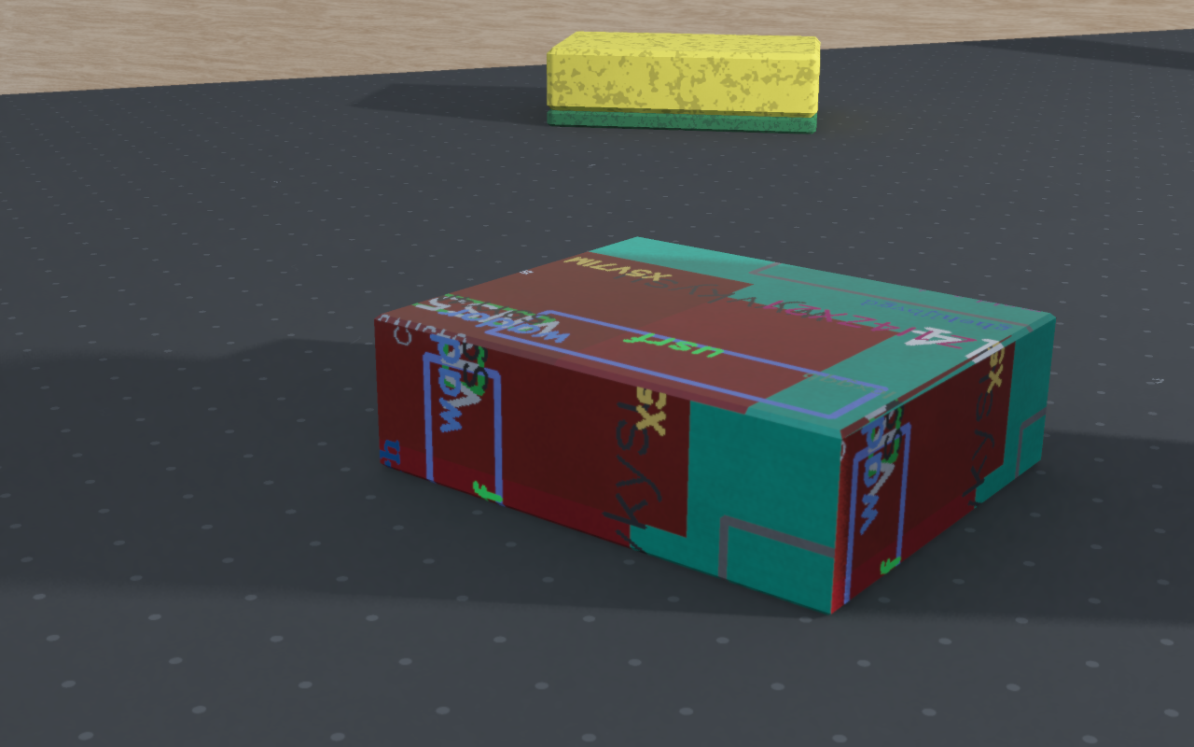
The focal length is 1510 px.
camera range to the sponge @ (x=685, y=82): 22.0 in.
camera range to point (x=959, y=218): 16.8 in.
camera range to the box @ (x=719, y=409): 7.9 in.
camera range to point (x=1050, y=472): 9.7 in.
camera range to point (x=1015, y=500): 9.3 in.
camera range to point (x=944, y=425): 8.5 in.
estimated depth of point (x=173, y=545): 8.6 in.
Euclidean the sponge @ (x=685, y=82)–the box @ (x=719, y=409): 14.8 in.
